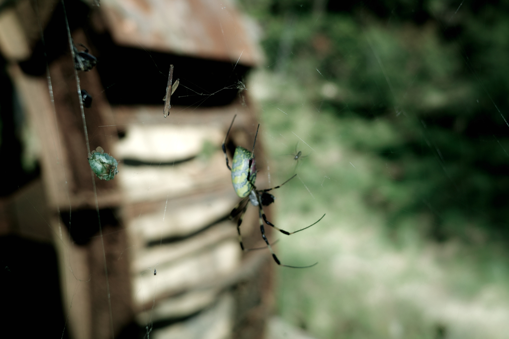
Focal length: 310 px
<question>Width across the twig caught in web, please. No need to be exact.</question>
<answer>roughly 3 millimeters</answer>
<question>I'm curious how long the twig caught in web is. No need to be exact.</question>
<answer>roughly 17 millimeters</answer>
<question>depth from camera for the twig caught in web
No need to be exact.</question>
<answer>roughly 103 millimeters</answer>
